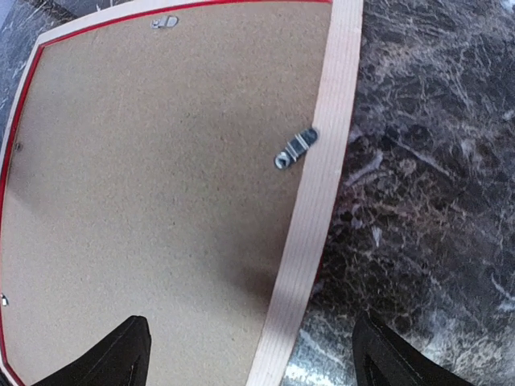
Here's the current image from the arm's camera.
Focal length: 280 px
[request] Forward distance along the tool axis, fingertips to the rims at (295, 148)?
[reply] Roughly 5.1 centimetres ahead of the tips.
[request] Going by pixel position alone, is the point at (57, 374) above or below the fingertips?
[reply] The point at (57, 374) appears below the fingertips in the photo.
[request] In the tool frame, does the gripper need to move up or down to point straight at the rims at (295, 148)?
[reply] The gripper should go up.
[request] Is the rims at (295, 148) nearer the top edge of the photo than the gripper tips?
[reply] Yes.
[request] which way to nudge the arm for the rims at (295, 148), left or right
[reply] Confirmed: right.
